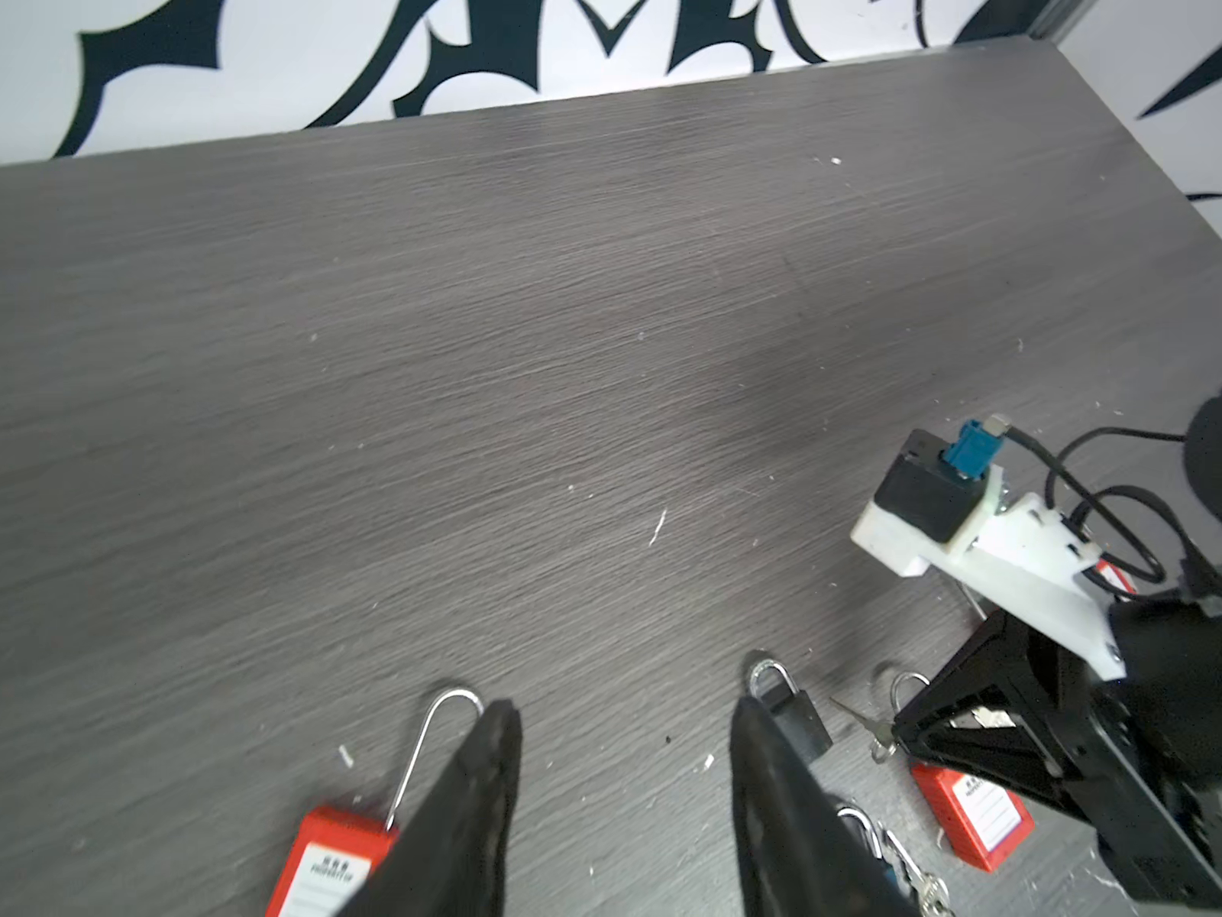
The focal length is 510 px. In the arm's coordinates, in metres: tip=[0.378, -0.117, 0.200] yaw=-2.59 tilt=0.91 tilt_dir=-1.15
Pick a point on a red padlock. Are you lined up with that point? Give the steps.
Red padlock: at (344, 845)
Where the gripper would land if lowered straight down: (555, 707)
Error right in the image ≈ -0.088 m
Error up in the image ≈ -0.047 m
Image right, in the arm's axes = (cos(yaw), sin(yaw)) = (cos(-2.59), sin(-2.59)) = (-0.852, -0.524)
Image up, in the arm's axes = (-sin(yaw), cos(yaw)) = (0.524, -0.852)
Move = error right · image right + error up · image up = -0.088 · (-0.852, -0.524) + (-0.047) · (0.524, -0.852) = (0.050, 0.086) m
Goal = tip + move = (0.378, -0.117) + (0.050, 0.086) = (0.428, -0.031) m
Distance to move = √(0.050² + 0.086²) = 0.099 m
Lined up (within 0.02 m)? 0.099 ≥ 0.02, so no
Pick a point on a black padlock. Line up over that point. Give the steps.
Black padlock: at (787, 701)
Where the gripper would land if lowered straight down: (555, 707)
Error right in the image ≈ 0.125 m
Error up in the image ≈ 0.002 m
Image right, in the arm's axes = (cos(yaw), sin(yaw)) = (cos(-2.59), sin(-2.59)) = (-0.852, -0.524)
Image up, in the arm's axes = (-sin(yaw), cos(yaw)) = (0.524, -0.852)
Move = error right · image right + error up · image up = 0.125 · (-0.852, -0.524) + 0.002 · (0.524, -0.852) = (-0.105, -0.067) m
Goal = tip + move = (0.378, -0.117) + (-0.105, -0.067) = (0.273, -0.184) m
Distance to move = √((-0.105)² + (-0.067)²) = 0.125 m
Lined up before moving (within 0.02 m)? 0.125 ≥ 0.02, so no
